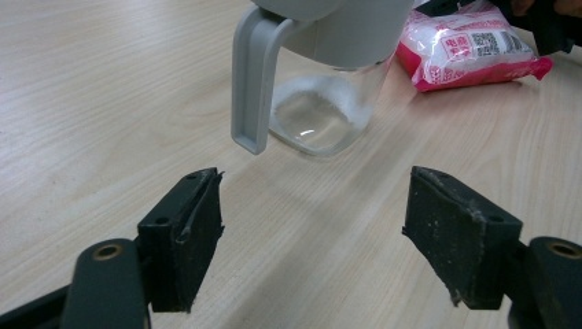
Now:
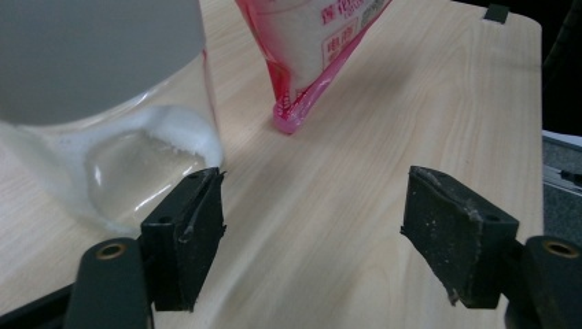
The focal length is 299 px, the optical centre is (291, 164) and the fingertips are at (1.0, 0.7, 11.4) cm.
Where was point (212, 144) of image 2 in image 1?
[352, 105]
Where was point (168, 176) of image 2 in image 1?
[326, 122]
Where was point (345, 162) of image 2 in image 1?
[448, 135]
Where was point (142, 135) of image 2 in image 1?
[311, 94]
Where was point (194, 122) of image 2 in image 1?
[345, 88]
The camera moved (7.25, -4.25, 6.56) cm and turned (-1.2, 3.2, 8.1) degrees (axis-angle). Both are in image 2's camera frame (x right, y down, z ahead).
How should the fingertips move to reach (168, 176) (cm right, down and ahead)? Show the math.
Match in image 1: (326, 122)
Lens distortion: small
Corrected for the turn = (326, 122) rotated by (1.2, -3.2, -8.1) degrees = (303, 112)
Disparity in x = 303 − 168 = 135 px
Pixels from centre = 303 − 291 = 12 px
Depth = (focal length × move right − pixels from centre × move ahead) ÷ disparity = (299 × 7.25 − 12 × 6.56) ÷ 135 = (2167.75 − 78.72) ÷ 135 = 2089.03 ÷ 135 = 15.5 cm
Right of the camera = (x − centre x) × depth ÷ focal length = (168 − 291) × 15.5 ÷ 299 = -6.4 cm
Down from the camera = (y − centre y) × depth ÷ focal length = (176 − 164) × 15.5 ÷ 299 = 0.6 cm
Offset = (right, down, depth) − fingertips = (-6.4, 0.6, 15.5) − (1.0, 0.7, 11.4) = (-7.4, -0.1, 4.1) cm
Is that point where the fingertips would close? no
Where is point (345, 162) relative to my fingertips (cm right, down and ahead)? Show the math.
Match in image 1: (448, 135)
Lens distortion: small
Corrected for the turn = (448, 135) rotated by (1.2, -3.2, -8.1) degrees = (422, 109)
Disparity in x = 422 − 345 = 77 px
Pixels from centre = 422 − 291 = 131 px
Depth = (focal length × move right − pixels from centre × move ahead) ÷ disparity = (299 × 7.25 − 131 × 6.56) ÷ 77 = (2167.75 − 859.36) ÷ 77 = 1308.39 ÷ 77 = 17.0 cm
Right of the camera = (x − centre x) × depth ÷ focal length = (345 − 291) × 17.0 ÷ 299 = 3.1 cm
Down from the camera = (y − centre y) × depth ÷ focal length = (162 − 164) × 17.0 ÷ 299 = -0.1 cm
Offset = (right, down, depth) − fingertips = (3.1, -0.1, 17.0) − (1.0, 0.7, 11.4) = (2.1, -0.8, 5.6) cm
Is that point where the fingertips would close? no
